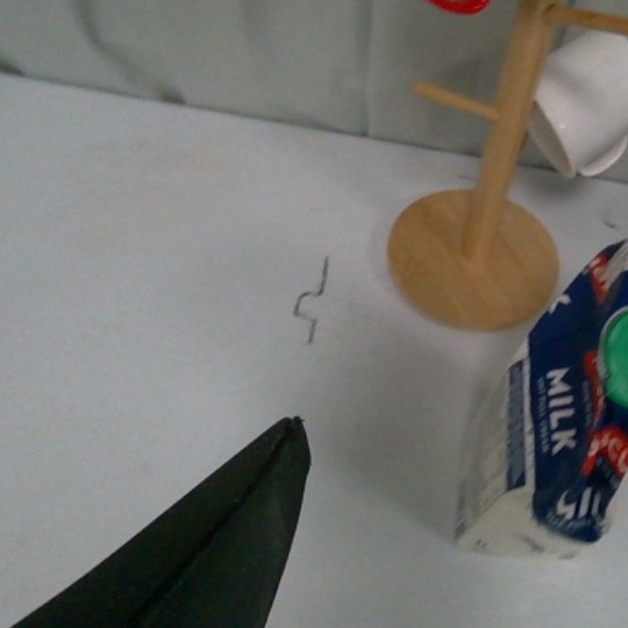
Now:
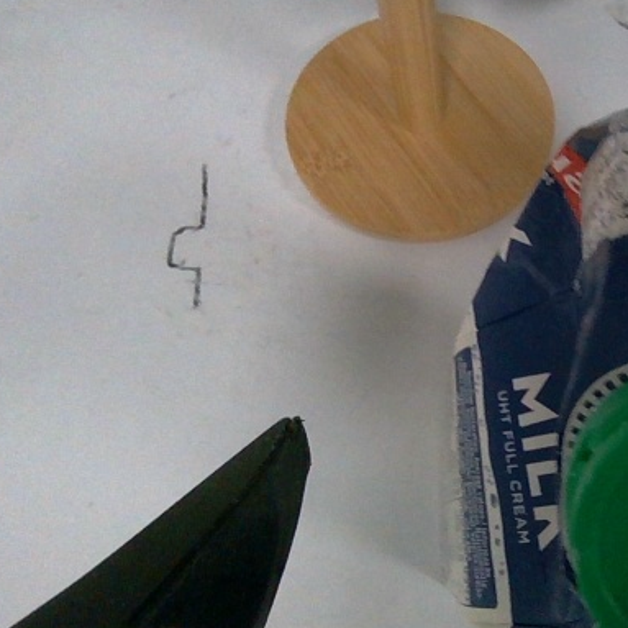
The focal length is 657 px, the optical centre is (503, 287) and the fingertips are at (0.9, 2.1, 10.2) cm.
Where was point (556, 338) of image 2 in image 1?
[575, 349]
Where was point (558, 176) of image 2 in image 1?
[590, 270]
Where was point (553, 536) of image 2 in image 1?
[562, 446]
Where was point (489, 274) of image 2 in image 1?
[541, 321]
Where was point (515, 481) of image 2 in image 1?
[543, 421]
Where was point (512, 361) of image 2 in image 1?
[547, 363]
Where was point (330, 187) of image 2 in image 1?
[411, 284]
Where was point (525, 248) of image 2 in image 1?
[565, 305]
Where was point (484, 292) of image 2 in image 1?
[537, 330]
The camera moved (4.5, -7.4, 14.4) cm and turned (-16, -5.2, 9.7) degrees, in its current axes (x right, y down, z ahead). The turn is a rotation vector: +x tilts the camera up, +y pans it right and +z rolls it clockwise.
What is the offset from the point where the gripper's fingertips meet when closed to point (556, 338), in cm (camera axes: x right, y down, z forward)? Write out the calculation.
Same point in image 1: (575, 349)
Lens distortion: small
With the camera's turn undone = (575, 349) rotated by (16, 5.2, -9.7) degrees = (632, 145)
Disparity in y = 145 - 338 = -193 px
Pixels from centre = 145 - 287 = -142 px
Depth = (focal length × move down - pixels from centre × move ahead) / disparity = (657 × (-7.4) - (-142) × 14.4) / (-193) = (-4861.8 - (-2044.8)) / (-193) = -2817 / (-193) = 14.6 cm
Right of the camera = (x - centre x) × depth / focal length = (556 - 503) × 14.6 / 657 = 1.2 cm
Down from the camera = (y - centre y) × depth / focal length = (338 - 287) × 14.6 / 657 = 1.1 cm
From the fingertips = (right, down, depth) - fingertips = (1.2, 1.1, 14.6) - (0.9, 2.1, 10.2) = (0.3, -1.0, 4.4) cm
Would the fingertips close on that exact spot? no
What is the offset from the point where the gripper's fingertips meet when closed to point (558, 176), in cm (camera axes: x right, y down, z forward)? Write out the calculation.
Same point in image 1: (590, 270)
Lens distortion: small
With the camera's turn undone = (590, 270) rotated by (16, 5.2, -9.7) degrees = (637, 58)
Disparity in y = 58 - 176 = -118 px
Pixels from centre = 58 - 287 = -229 px
Depth = (focal length × move down - pixels from centre × move ahead) / disparity = (657 × (-7.4) - (-229) × 14.4) / (-118) = (-4861.8 - (-3297.6)) / (-118) = -1564.2 / (-118) = 13.3 cm
Right of the camera = (x - centre x) × depth / focal length = (558 - 503) × 13.3 / 657 = 1.1 cm
Down from the camera = (y - centre y) × depth / focal length = (176 - 287) × 13.3 / 657 = -2.2 cm
From the fingertips = (right, down, depth) - fingertips = (1.1, -2.2, 13.3) - (0.9, 2.1, 10.2) = (0.2, -4.3, 3.1) cm
Would the fingertips close on that exact spot? no
